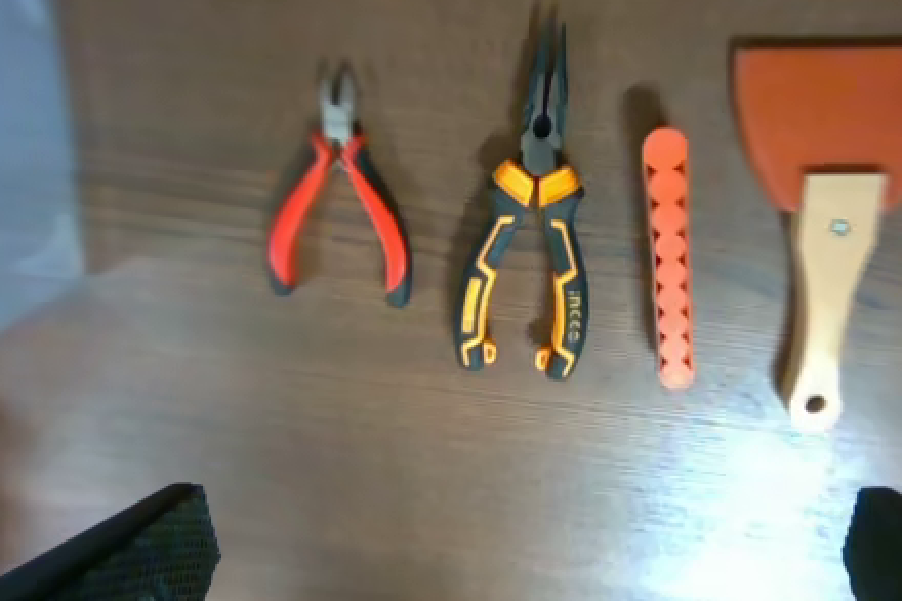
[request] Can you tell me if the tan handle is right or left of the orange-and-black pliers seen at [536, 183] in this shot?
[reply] right
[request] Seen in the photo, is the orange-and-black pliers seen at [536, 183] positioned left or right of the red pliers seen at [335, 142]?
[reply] right
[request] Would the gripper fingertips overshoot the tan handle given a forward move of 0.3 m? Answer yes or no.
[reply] yes
